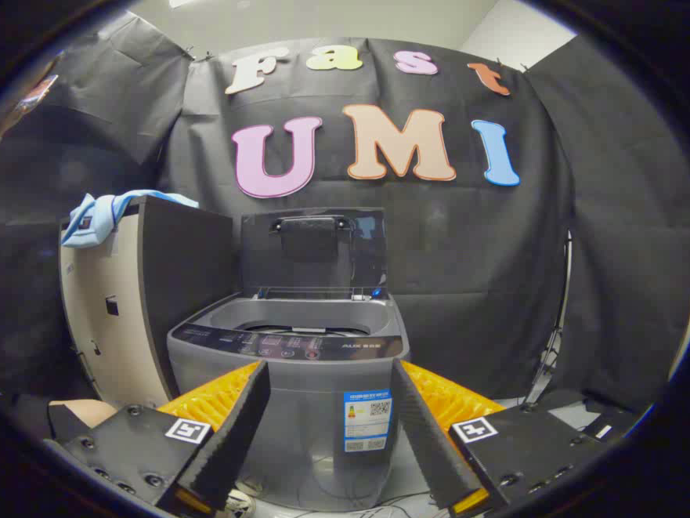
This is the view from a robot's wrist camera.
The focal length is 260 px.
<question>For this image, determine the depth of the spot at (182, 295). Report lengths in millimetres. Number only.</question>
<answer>381</answer>
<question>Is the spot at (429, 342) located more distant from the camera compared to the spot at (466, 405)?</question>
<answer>Yes.</answer>
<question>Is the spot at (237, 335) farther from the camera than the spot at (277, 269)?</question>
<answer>No.</answer>
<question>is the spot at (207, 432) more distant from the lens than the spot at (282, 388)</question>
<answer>No.</answer>
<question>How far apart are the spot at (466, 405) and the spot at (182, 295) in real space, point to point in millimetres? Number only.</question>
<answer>449</answer>
